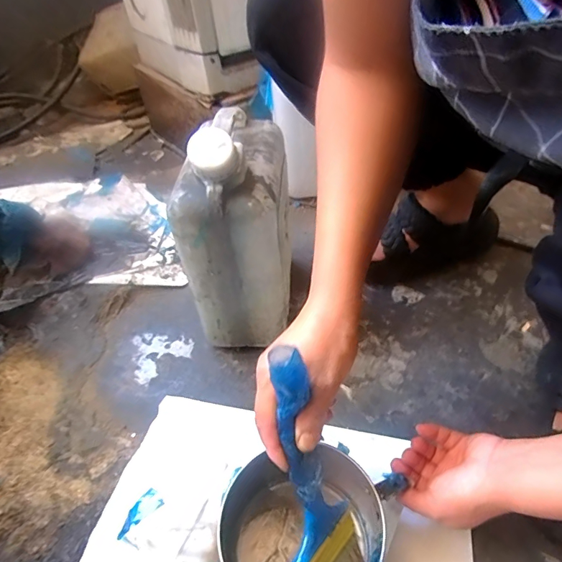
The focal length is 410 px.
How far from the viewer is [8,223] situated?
2.063ft

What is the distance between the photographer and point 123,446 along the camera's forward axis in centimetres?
47.6

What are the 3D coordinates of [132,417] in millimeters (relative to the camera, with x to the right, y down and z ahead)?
(-178, 167, 503)

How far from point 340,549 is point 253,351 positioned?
27.8cm

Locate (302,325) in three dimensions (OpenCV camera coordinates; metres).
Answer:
(0.018, 0.035, 0.320)

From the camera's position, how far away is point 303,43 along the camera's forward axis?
0.406 meters

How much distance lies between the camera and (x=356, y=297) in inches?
12.18

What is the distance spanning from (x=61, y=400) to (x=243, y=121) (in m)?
0.407

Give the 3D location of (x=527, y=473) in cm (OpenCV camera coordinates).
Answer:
(18.5, 14.5, 28.7)

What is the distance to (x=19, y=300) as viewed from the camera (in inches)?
23.16

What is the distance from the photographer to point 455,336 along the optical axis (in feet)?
1.857

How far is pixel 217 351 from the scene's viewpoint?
0.569 meters

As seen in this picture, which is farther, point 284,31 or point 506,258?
point 506,258

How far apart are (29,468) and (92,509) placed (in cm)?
9.2

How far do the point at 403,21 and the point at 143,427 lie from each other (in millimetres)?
484

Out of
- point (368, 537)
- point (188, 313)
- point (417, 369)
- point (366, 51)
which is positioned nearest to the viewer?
point (366, 51)

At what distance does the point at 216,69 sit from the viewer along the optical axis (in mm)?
738

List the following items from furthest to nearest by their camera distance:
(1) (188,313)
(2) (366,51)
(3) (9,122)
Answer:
(3) (9,122) > (1) (188,313) > (2) (366,51)

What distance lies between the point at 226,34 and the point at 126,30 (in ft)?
1.047

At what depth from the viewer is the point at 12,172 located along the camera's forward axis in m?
0.838

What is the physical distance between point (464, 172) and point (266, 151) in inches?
11.02

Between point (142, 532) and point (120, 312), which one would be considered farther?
point (120, 312)

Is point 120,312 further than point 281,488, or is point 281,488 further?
point 120,312
